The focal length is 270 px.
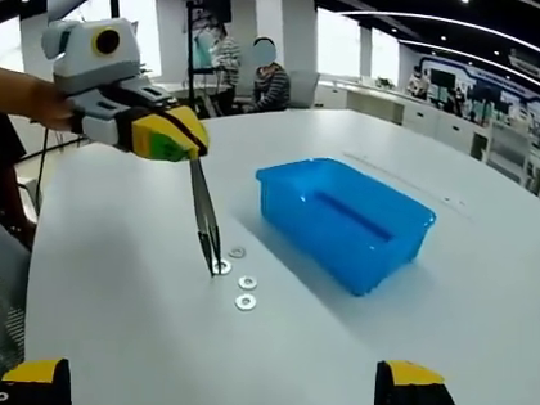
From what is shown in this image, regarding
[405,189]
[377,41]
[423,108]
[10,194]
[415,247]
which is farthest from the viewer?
[377,41]

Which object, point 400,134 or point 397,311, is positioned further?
point 400,134

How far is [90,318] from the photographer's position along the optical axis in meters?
0.165

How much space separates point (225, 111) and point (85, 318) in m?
2.439

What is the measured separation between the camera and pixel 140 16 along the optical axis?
3.177 meters

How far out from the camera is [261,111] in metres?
2.163

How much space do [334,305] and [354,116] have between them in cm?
100.0

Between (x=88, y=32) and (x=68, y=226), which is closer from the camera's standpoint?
(x=88, y=32)

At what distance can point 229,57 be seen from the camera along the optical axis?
1929mm

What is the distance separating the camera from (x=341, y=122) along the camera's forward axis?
0.879 meters

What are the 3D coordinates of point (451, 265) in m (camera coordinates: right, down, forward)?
(0.212, 0.061, 0.255)

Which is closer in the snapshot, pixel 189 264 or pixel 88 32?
pixel 88 32

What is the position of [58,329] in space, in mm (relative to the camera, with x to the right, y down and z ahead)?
(-165, 96, 148)

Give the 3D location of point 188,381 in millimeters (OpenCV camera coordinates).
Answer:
(-48, 110, 136)

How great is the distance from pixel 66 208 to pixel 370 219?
0.413 m

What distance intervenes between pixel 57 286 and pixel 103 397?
132mm

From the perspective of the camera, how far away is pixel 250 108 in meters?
2.221

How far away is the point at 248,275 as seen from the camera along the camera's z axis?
22.7 centimetres

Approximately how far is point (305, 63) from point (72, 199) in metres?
4.534

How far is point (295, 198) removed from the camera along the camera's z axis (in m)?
0.254

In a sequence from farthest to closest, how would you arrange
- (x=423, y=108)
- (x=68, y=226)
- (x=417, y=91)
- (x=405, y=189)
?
(x=417, y=91)
(x=423, y=108)
(x=405, y=189)
(x=68, y=226)

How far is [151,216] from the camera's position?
30.2cm

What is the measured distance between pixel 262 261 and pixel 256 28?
16.396 ft
